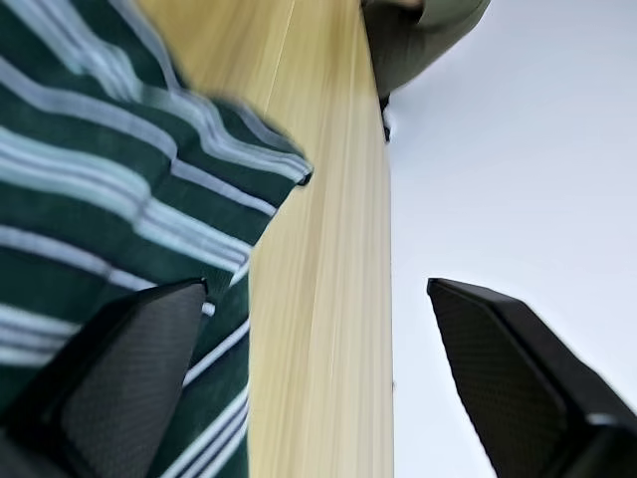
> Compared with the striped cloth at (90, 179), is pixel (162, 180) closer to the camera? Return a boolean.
False
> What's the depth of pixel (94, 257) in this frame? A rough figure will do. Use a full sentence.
Pixel (94, 257) appears at a camera distance of 11 centimetres.
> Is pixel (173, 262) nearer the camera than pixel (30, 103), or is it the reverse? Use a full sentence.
Between pixel (30, 103) and pixel (173, 262), the nearer to the camera turns out to be pixel (30, 103).
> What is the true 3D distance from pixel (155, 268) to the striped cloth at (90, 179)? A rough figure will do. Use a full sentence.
From pixel (155, 268) to the striped cloth at (90, 179) it is 4 centimetres.
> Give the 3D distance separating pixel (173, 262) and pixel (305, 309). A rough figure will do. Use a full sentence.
A straight line from pixel (173, 262) to pixel (305, 309) would be 15 centimetres long.
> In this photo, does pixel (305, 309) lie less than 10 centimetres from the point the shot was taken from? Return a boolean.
False
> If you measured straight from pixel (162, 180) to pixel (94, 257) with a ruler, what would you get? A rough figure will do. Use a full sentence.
A straight line from pixel (162, 180) to pixel (94, 257) would be 5 centimetres long.
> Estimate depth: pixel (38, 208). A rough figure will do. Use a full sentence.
The depth of pixel (38, 208) is 9 centimetres.
